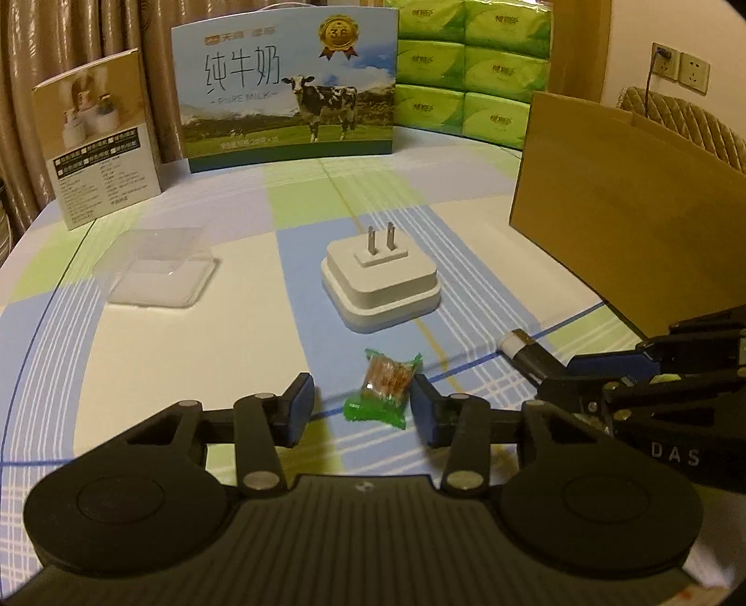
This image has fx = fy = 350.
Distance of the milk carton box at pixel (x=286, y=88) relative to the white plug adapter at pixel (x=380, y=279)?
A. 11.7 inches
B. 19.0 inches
A
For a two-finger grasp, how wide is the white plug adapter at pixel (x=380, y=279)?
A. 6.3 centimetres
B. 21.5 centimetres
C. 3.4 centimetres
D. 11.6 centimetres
A
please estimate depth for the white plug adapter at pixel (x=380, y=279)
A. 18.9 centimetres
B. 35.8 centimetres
A
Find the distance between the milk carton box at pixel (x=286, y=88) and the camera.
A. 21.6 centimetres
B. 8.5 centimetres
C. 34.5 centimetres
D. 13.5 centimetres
C
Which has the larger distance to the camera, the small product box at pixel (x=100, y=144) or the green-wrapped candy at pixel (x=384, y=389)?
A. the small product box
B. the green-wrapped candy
A
